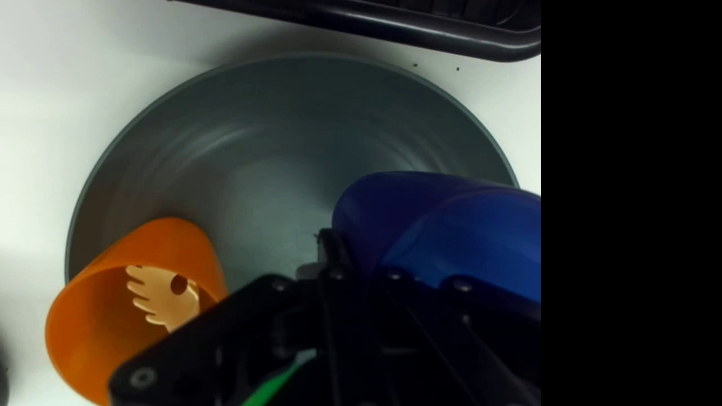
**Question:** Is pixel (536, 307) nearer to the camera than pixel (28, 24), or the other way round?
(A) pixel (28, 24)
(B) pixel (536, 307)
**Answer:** (B)

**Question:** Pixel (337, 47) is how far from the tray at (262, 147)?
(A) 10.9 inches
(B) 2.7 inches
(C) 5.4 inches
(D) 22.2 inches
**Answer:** (B)

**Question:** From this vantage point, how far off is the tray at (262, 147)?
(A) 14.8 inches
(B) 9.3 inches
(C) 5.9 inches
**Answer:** (B)

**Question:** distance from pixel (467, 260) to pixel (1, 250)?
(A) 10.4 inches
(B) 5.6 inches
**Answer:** (A)

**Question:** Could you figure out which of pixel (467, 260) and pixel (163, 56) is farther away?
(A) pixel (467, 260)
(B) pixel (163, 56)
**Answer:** (B)

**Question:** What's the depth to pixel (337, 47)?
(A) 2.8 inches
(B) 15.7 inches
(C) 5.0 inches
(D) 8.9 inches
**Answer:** (D)

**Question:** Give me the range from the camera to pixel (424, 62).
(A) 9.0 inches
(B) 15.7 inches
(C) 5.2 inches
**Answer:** (A)

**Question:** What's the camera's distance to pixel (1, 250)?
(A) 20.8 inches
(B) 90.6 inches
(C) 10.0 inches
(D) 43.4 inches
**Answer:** (C)

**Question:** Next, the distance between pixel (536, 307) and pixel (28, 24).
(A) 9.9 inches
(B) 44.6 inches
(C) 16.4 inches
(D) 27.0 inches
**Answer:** (A)

